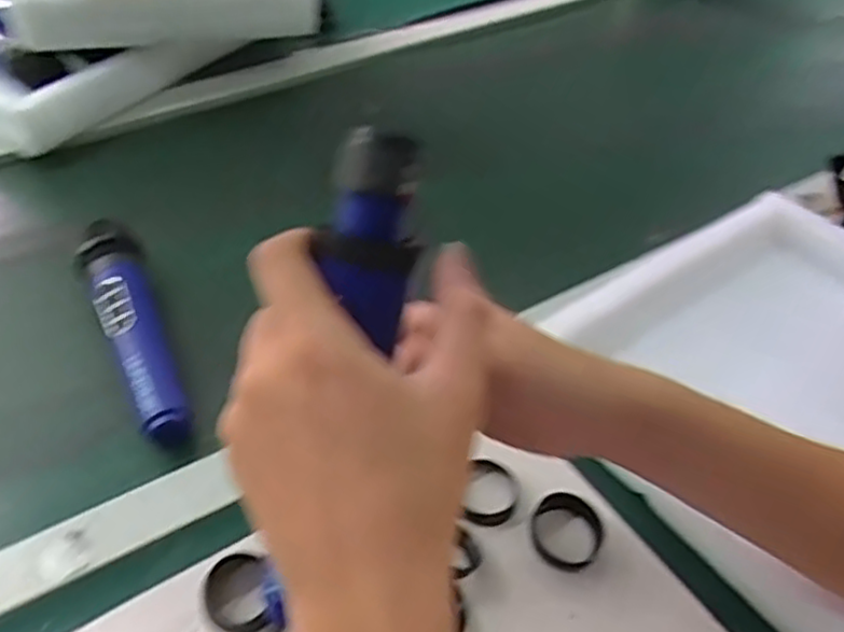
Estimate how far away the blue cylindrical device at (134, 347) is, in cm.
52.5
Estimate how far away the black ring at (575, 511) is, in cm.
43.9
